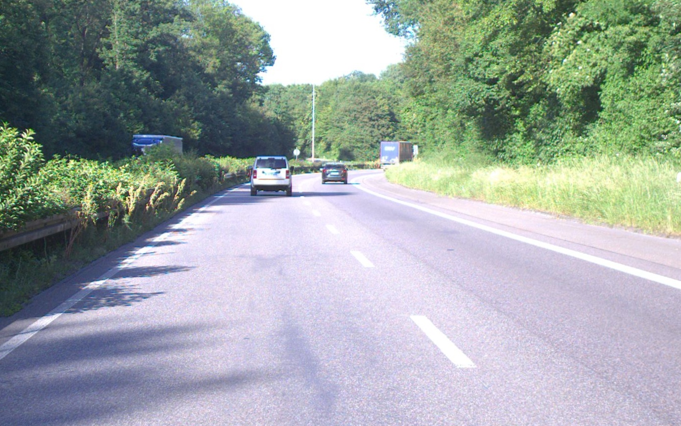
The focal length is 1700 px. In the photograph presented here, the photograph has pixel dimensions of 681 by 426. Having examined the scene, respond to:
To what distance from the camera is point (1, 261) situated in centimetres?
1787

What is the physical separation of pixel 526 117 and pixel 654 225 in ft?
141

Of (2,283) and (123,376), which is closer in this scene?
(123,376)

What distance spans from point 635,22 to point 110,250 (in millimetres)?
34627

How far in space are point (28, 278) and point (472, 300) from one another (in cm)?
493

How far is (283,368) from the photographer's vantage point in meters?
12.6

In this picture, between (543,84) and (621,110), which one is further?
(543,84)

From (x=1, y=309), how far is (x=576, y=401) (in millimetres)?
7481

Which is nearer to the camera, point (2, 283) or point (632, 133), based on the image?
point (2, 283)

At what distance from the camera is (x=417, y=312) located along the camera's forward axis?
56.3 ft

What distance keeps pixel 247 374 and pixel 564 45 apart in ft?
178

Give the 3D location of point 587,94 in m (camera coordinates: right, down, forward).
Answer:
(9.15, -4.36, 63.10)

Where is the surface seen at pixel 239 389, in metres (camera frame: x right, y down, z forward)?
(-0.67, 1.17, 11.33)

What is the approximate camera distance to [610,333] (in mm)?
15296

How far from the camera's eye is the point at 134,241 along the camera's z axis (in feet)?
100

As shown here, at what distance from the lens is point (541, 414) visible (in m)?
10.3

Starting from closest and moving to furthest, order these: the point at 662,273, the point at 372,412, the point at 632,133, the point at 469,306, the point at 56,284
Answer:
the point at 372,412
the point at 469,306
the point at 56,284
the point at 662,273
the point at 632,133

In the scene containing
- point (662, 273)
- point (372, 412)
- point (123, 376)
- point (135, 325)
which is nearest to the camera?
point (372, 412)

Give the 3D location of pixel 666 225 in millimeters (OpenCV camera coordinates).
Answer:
(6938, 258, 36392)

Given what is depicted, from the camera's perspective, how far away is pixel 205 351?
13653 millimetres

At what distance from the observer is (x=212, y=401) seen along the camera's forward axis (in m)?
10.8

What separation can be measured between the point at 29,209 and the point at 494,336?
22.4 ft

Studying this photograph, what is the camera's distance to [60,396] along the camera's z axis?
429 inches
